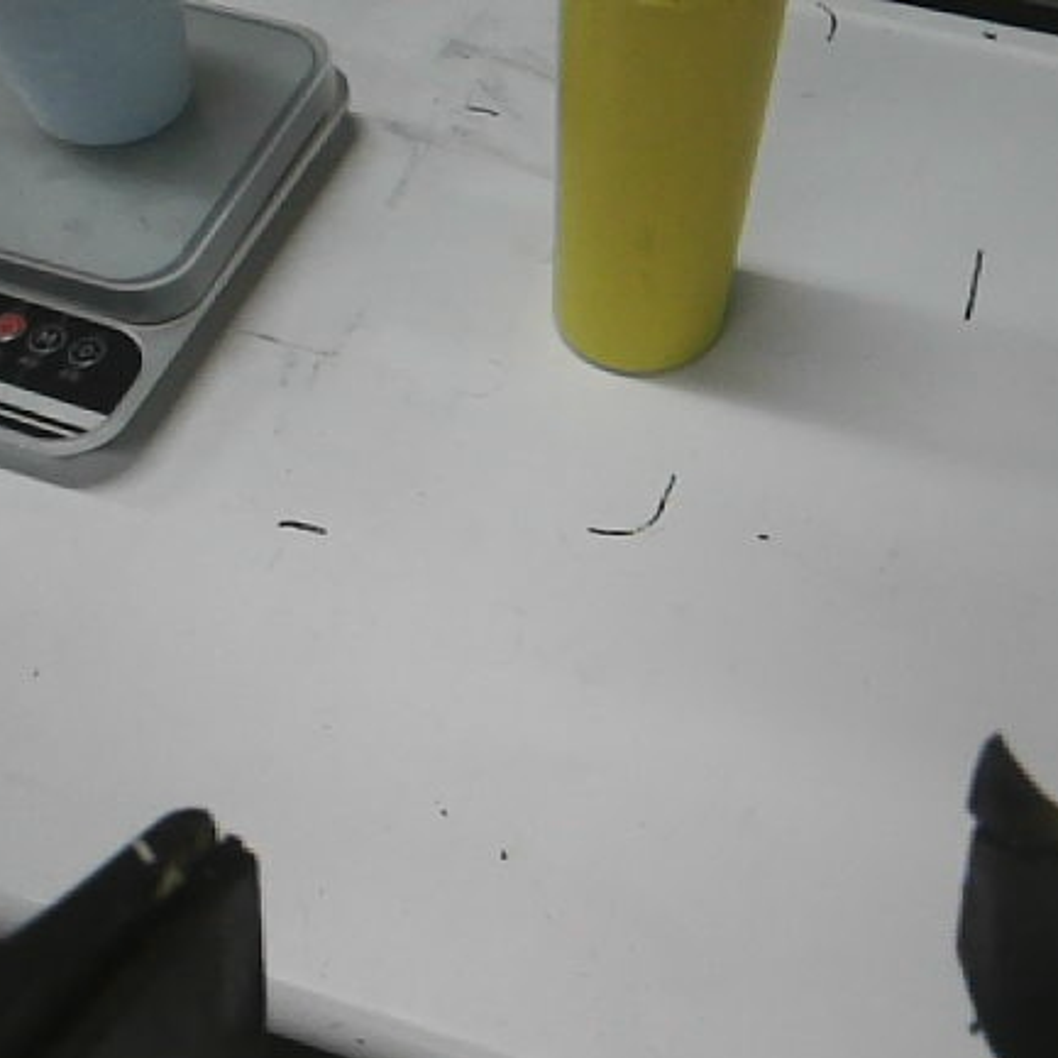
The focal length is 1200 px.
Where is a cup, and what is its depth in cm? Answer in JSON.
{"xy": [665, 79], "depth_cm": 32.2}
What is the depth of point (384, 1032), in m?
0.304
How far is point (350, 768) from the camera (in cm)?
34.2
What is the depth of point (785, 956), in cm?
31.7
